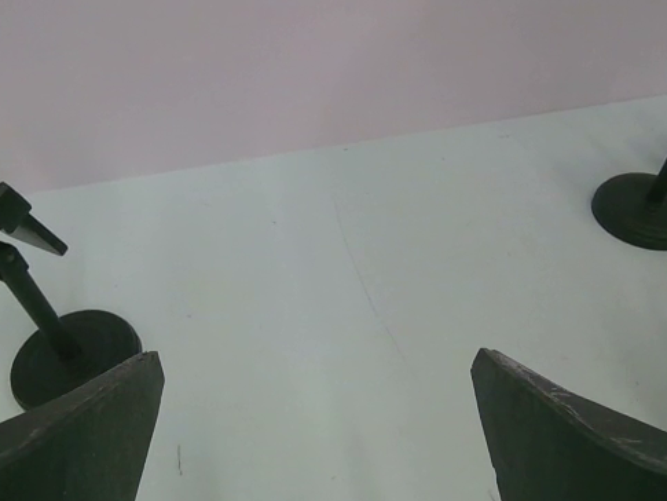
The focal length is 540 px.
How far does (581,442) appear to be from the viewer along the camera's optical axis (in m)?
0.087

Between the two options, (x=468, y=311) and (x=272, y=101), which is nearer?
(x=468, y=311)

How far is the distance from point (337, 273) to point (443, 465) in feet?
0.715

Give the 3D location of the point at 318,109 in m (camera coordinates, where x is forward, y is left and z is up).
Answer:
(0.663, 0.019, 0.170)

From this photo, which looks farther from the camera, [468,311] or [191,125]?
[191,125]

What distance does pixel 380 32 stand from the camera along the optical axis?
0.612 meters

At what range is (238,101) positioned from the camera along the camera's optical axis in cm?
63.4

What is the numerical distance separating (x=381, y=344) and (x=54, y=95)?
44.0cm

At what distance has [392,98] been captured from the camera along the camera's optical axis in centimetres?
67.4

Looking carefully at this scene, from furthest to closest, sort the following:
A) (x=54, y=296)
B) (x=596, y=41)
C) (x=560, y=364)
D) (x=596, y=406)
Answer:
(x=596, y=41) → (x=54, y=296) → (x=560, y=364) → (x=596, y=406)

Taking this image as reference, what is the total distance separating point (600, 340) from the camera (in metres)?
0.476

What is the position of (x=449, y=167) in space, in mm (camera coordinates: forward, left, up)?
(662, -140, 100)

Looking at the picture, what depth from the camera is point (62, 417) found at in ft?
0.304

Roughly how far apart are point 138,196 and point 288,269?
0.745 ft

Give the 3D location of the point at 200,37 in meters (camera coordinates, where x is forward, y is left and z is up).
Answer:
(0.574, 0.140, 0.222)

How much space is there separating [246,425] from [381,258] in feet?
0.728

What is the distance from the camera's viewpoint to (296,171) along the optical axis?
668mm

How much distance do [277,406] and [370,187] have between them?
299 millimetres

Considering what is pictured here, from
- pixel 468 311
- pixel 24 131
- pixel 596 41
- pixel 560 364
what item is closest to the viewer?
pixel 560 364

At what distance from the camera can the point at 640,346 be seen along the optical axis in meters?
0.470

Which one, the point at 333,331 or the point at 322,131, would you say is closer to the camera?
the point at 333,331

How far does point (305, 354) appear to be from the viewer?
1.565 feet

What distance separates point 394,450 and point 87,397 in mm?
345
